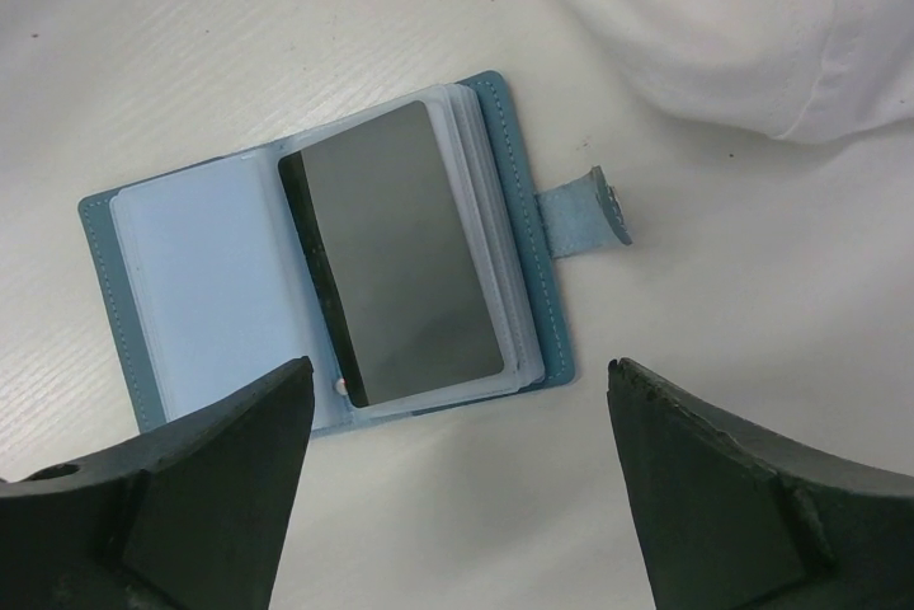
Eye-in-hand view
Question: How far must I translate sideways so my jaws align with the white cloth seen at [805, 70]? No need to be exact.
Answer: Right 8 centimeters

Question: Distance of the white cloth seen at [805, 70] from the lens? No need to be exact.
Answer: 13 centimeters

